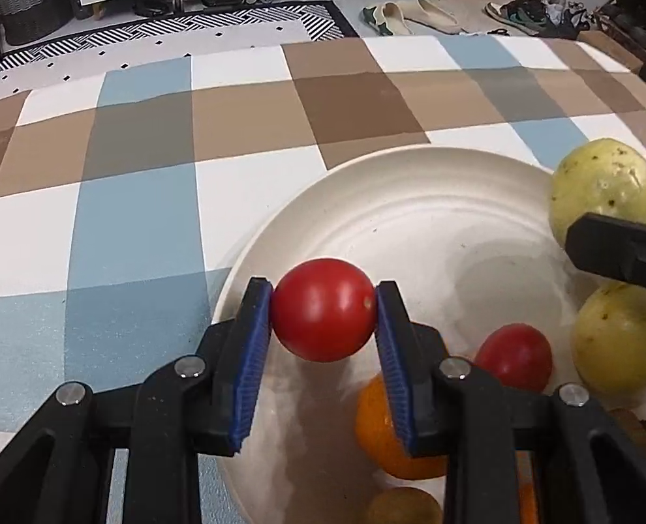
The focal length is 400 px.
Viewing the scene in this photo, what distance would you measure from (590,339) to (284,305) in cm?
11.0

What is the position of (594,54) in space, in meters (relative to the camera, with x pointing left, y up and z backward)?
(-0.300, 0.209, -0.318)

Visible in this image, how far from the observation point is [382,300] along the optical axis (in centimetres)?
11.1

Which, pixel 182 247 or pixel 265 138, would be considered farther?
pixel 265 138

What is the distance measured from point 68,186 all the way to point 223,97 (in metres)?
0.11

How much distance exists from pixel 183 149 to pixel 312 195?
89mm

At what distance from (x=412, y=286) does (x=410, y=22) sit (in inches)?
52.99

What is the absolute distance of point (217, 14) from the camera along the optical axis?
1.19m

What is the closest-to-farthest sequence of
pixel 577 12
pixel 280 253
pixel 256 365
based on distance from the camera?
pixel 256 365 < pixel 280 253 < pixel 577 12

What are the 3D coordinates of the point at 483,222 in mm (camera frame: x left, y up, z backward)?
(-76, 17, -179)

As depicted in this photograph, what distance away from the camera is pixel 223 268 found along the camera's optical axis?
0.17 meters

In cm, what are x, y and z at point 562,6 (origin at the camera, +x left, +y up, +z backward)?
(-110.4, 109.0, -129.5)

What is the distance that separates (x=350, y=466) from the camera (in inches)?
4.95

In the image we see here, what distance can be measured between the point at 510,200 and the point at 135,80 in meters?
0.24

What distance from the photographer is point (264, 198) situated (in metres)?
0.19

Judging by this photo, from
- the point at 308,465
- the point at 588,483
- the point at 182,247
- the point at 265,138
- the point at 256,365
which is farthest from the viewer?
the point at 265,138

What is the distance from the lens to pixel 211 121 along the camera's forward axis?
212 mm

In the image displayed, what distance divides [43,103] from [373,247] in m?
0.24

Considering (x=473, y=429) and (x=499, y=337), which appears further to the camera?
(x=499, y=337)

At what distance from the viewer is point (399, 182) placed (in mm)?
175

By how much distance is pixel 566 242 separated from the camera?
0.11 m

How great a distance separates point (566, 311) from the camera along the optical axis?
15.9cm

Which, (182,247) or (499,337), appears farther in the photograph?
(182,247)
